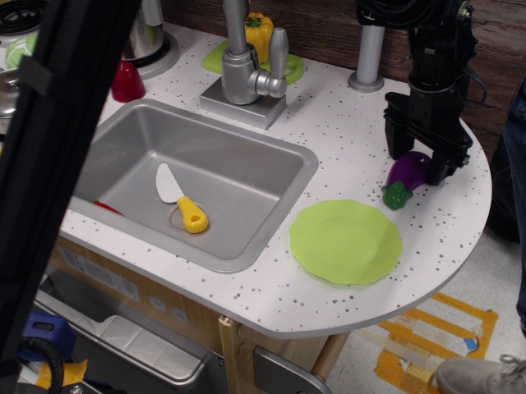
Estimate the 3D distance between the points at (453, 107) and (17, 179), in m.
0.40
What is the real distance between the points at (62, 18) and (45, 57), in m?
0.01
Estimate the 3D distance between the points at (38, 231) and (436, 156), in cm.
37.8
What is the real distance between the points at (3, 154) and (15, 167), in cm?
0.8
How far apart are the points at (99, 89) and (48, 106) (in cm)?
1.9
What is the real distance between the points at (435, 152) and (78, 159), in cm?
36.6
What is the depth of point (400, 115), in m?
0.50
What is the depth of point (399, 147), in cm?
52.7
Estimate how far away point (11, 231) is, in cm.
17.0
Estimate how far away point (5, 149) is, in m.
0.17
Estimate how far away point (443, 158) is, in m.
0.46
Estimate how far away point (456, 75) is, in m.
0.44
